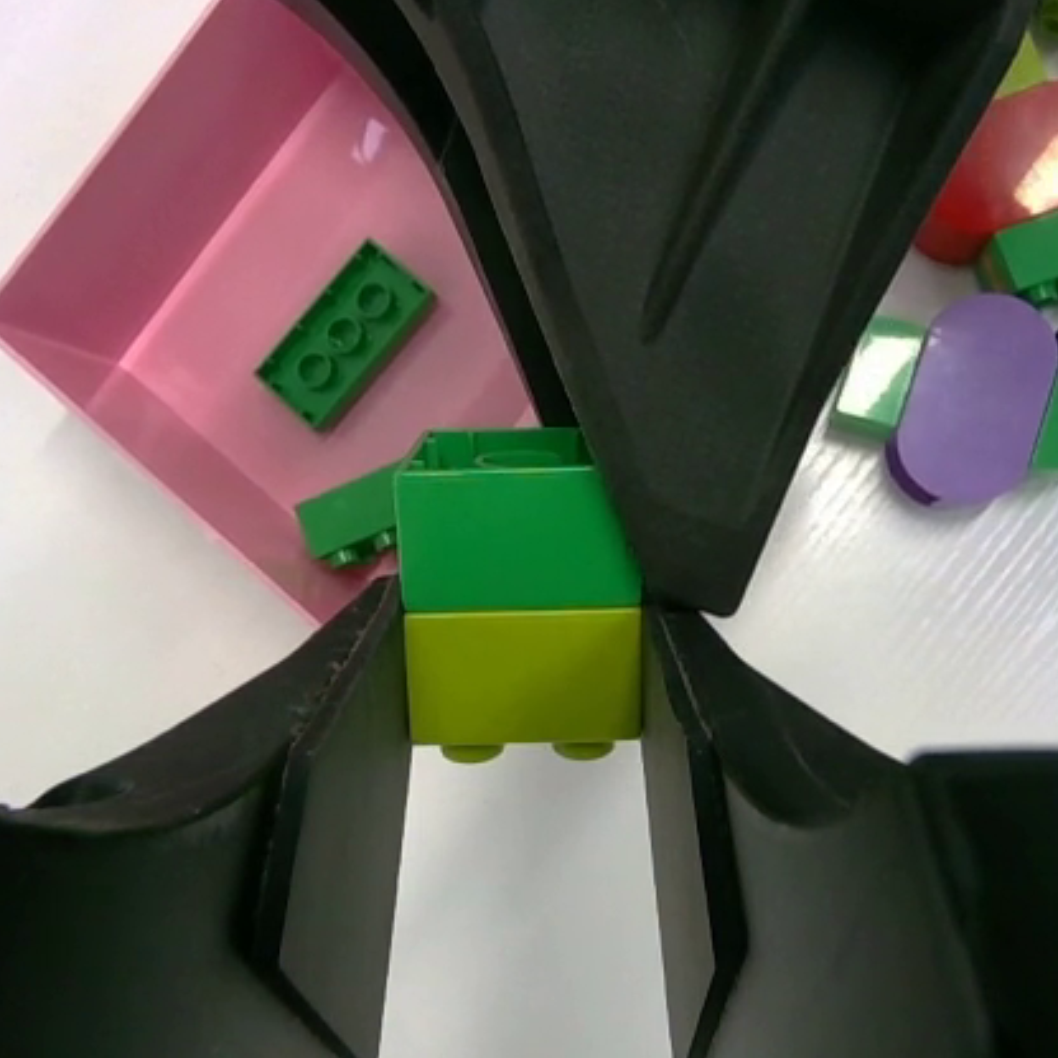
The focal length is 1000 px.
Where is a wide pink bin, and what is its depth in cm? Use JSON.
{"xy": [255, 166], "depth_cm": 36.8}
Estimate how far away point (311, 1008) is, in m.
0.082
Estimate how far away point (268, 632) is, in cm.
35.6
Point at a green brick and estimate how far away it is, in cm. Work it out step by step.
Pixel: (370, 311)
Opposite edges: (288, 406), (403, 270)
Span in the image = √((403 - 288)² + (406 - 270)²) = 178 px
Physical span ≈ 6.3 cm
Depth = focal length × physical span / span in the image = 1000 × 6.3 / 178 = 35.4 cm
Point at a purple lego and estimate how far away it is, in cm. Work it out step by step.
Pixel: (985, 375)
Opposite edges: (942, 505), (1014, 298)
Span in the image = √((1014 - 942)² + (505 - 298)²) = 219 px
Physical span ≈ 6.4 cm
Depth = focal length × physical span / span in the image = 1000 × 6.4 / 219 = 29.2 cm
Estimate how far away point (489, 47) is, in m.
0.106
